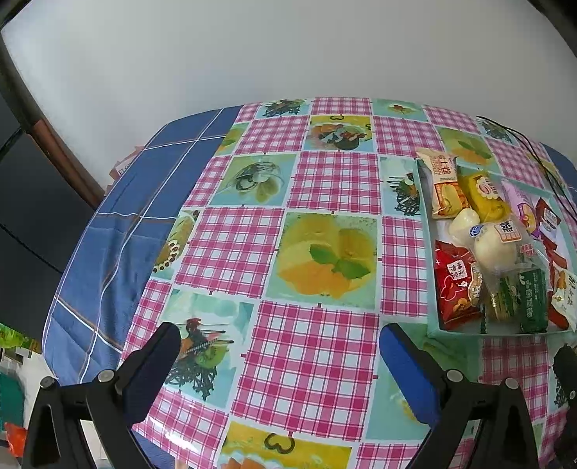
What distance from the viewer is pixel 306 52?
419 millimetres

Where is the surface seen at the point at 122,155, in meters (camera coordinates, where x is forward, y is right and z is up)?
(0.825, -0.711, 0.366)

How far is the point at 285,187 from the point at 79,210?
1326 millimetres

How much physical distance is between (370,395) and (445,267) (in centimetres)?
13.1

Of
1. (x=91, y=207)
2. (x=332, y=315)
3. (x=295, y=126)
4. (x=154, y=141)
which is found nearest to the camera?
(x=332, y=315)

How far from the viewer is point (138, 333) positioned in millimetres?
240

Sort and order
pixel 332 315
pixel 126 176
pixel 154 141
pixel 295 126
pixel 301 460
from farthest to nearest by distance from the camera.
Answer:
pixel 154 141, pixel 126 176, pixel 295 126, pixel 332 315, pixel 301 460

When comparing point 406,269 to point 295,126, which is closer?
point 406,269

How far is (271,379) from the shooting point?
0.192m

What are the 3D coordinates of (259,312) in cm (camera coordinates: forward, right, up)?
(23.6, -2.9, -8.0)

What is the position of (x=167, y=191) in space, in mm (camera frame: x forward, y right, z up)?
(394, -219, 82)

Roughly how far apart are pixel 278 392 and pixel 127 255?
12.05 inches

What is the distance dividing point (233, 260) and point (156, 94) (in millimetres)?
653

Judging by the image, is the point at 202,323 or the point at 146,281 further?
the point at 146,281

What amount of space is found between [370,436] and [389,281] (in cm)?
15.4

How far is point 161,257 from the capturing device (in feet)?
0.999

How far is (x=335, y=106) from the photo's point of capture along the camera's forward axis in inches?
17.55

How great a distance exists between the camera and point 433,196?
25.6 cm

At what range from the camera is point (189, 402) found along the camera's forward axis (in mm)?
184

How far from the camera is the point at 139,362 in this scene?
0.066m

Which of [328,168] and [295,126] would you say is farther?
[295,126]

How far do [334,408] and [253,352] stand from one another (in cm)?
9.5

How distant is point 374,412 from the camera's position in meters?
0.155
